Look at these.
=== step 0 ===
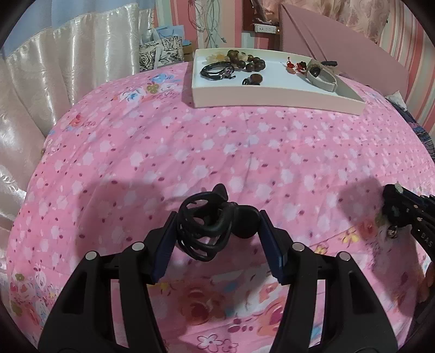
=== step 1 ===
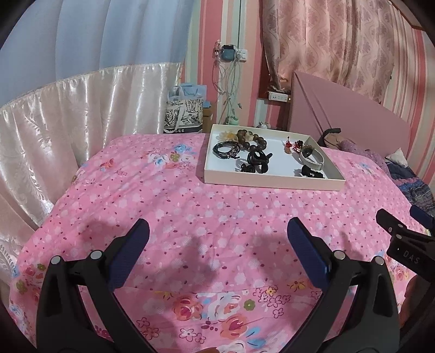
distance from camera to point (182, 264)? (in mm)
About 194 millimetres.
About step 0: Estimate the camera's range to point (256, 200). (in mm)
It's about 144 millimetres away.
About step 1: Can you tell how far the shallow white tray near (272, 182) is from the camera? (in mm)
Roughly 321 millimetres from the viewpoint.
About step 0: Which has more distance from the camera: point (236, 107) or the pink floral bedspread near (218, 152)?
Point (236, 107), I'd say.
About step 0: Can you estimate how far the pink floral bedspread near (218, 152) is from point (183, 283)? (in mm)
roughly 130 millimetres
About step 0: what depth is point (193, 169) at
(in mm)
Around 165 millimetres.
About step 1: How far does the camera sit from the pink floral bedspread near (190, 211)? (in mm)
About 271 millimetres.
